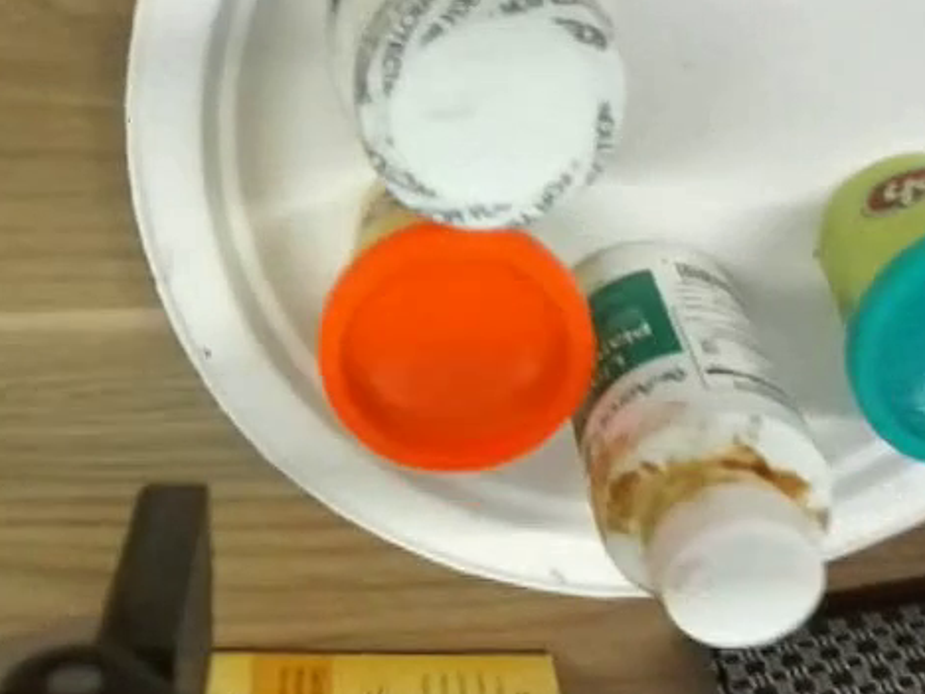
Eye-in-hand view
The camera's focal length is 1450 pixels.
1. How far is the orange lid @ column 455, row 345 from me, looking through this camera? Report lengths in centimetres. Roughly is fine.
around 27cm
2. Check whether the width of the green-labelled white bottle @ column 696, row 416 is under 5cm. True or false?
true
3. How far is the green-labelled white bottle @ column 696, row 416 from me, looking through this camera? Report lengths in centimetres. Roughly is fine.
around 25cm
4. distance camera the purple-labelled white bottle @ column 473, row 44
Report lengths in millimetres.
around 207mm
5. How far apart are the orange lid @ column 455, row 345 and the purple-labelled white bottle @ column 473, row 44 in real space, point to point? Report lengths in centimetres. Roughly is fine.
around 7cm
